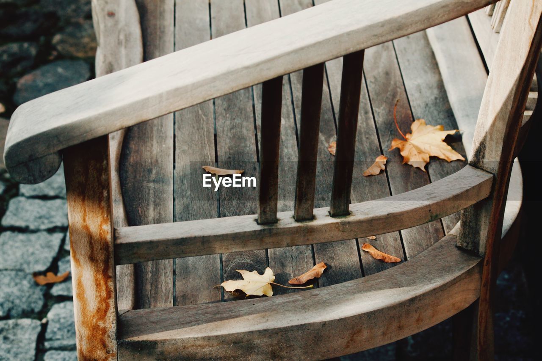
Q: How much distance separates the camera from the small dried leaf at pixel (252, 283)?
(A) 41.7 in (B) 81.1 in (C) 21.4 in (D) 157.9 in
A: (A)
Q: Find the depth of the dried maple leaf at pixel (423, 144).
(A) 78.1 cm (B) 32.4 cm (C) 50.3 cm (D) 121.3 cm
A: (D)
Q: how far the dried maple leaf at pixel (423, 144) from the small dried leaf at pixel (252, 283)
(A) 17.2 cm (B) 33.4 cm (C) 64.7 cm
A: (B)
